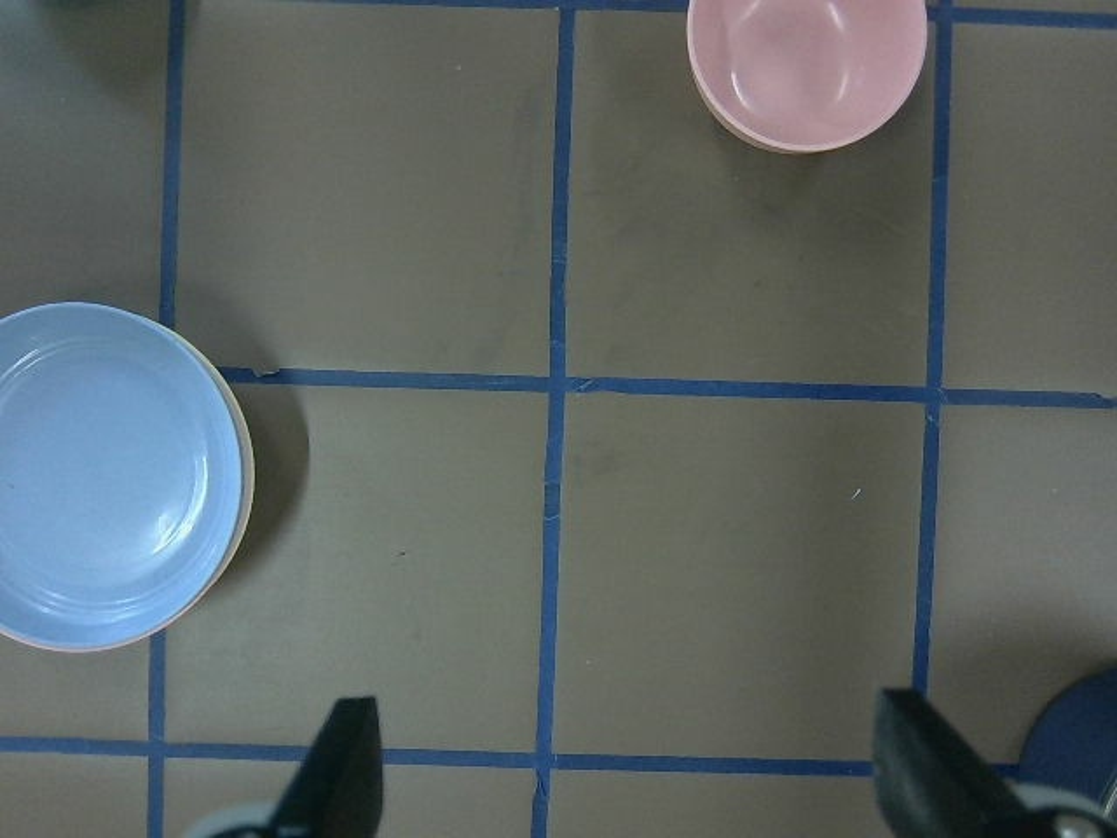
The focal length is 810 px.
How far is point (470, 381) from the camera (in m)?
0.51
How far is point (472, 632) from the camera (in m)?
0.52
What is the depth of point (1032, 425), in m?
0.51
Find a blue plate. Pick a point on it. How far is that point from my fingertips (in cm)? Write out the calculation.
Where the fingertips would meet: pixel (621, 711), depth ≈ 16.0 cm
Blue plate: pixel (126, 449), depth ≈ 50.5 cm
Forward = object depth − fingertip depth = 50.5 − 16.0 = 34.5 cm
Right of the fingertips ≈ -28.3 cm
Down from the fingertips ≈ -3.9 cm
Straight-line distance = √(forward² + right² + down²) = √(34.5² + (-28.3)² + (-3.9)²) = 44.8 cm
